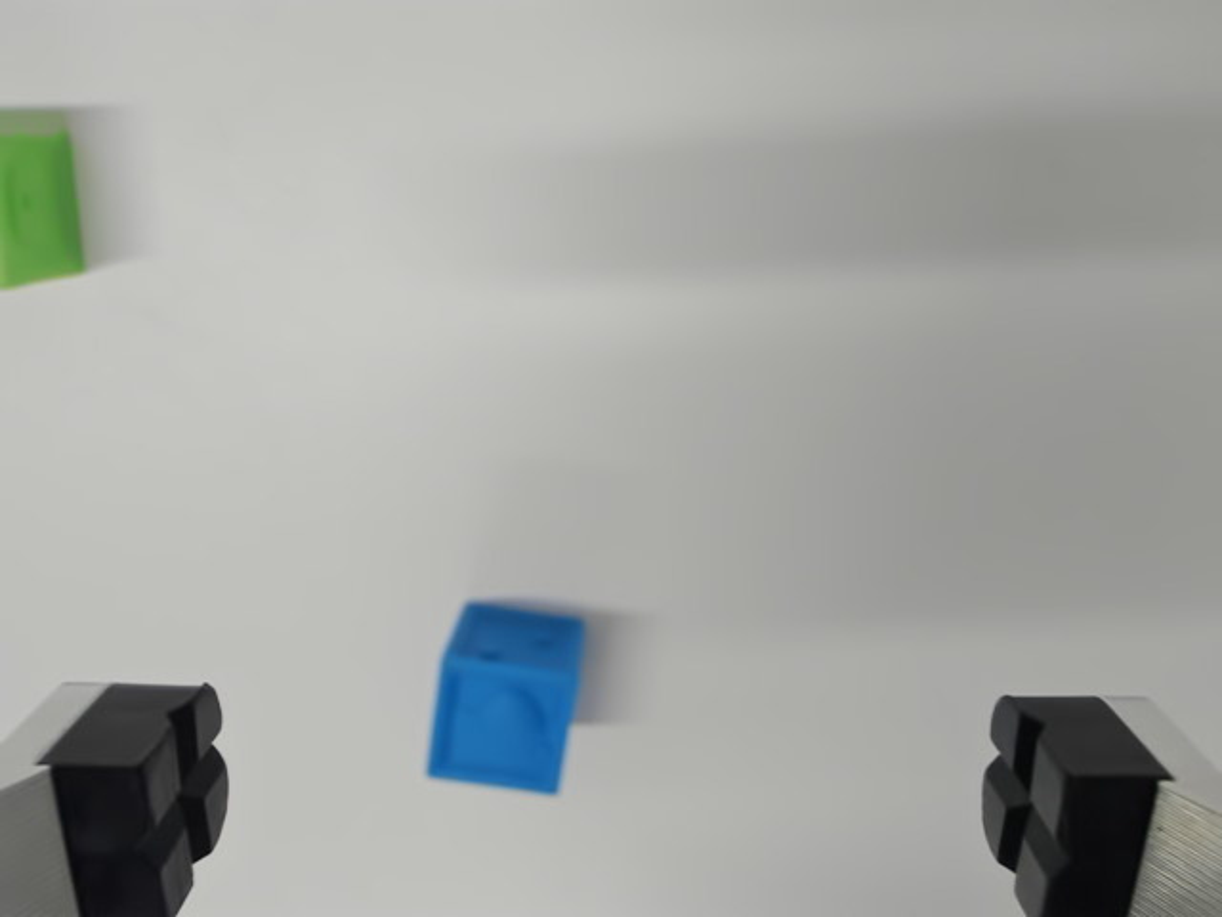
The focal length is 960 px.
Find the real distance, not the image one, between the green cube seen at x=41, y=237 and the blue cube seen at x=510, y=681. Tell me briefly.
Around 23.8 centimetres.
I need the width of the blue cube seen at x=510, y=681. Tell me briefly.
I'd estimate 5.3 centimetres.
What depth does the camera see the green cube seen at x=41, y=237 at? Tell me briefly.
35.4 centimetres.
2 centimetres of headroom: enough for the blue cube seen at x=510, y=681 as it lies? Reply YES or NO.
NO
